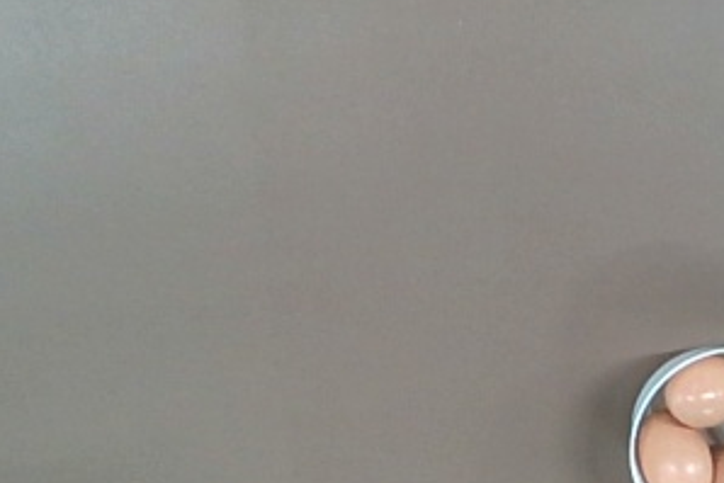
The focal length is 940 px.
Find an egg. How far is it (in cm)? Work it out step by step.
Position in the image: (676, 452)
Edge pixels: (637, 459), (710, 459)
Size in the image = 710 - 637 = 73 px
True size ≈ 4.1 cm
Distance = focal length · true size / size in the image = 940 · 4.1 / 73 = 52.8 cm
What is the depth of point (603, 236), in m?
0.563
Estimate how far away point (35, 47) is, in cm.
53.5
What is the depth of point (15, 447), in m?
0.567
